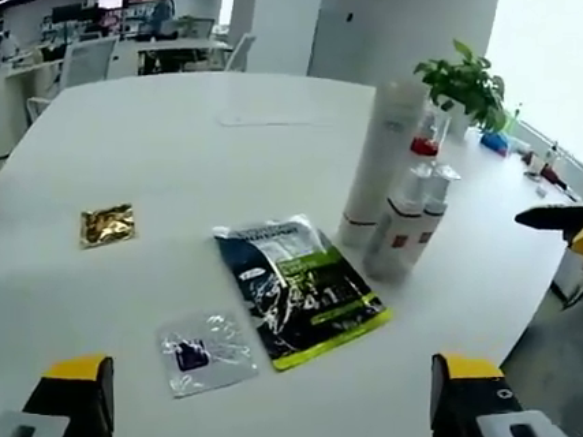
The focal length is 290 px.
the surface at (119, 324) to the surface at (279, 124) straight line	51 centimetres
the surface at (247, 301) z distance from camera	24 centimetres
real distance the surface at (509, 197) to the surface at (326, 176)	54 centimetres
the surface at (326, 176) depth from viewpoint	44 centimetres
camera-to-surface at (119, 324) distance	19 centimetres
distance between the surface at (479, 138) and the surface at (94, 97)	147 centimetres
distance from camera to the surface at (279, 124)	59 centimetres
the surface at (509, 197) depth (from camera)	59 centimetres
